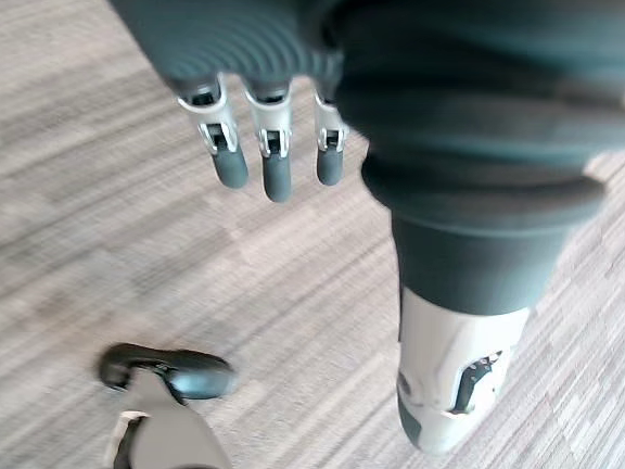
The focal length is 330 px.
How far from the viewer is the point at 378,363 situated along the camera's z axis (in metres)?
0.674

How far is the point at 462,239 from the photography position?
6.2 centimetres

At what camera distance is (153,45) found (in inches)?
2.63

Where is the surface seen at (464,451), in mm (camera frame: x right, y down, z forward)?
(359, 511, 730)

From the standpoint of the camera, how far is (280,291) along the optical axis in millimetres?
616

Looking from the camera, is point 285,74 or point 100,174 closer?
point 285,74

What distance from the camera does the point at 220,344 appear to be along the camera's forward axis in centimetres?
56.9

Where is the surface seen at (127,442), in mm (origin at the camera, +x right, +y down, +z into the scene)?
(-177, 198, 309)

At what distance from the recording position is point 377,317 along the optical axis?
684 millimetres

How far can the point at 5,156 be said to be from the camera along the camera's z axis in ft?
1.681

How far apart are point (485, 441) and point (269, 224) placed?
738mm

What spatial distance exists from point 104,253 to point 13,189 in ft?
0.497

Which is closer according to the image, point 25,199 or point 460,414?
point 460,414

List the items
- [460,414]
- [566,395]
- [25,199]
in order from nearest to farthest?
[460,414] → [25,199] → [566,395]

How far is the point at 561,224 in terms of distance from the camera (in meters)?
0.075

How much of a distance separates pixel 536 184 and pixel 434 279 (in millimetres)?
28

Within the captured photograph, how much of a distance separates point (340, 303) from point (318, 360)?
120 mm

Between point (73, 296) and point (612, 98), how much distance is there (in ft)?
2.051

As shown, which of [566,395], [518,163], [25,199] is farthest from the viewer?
[566,395]

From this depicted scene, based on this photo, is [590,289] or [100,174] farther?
[590,289]

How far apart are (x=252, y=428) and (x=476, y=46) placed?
2.155 feet

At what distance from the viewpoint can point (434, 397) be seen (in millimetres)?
138

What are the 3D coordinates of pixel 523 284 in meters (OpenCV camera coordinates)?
(0.046, 0.011, 0.069)
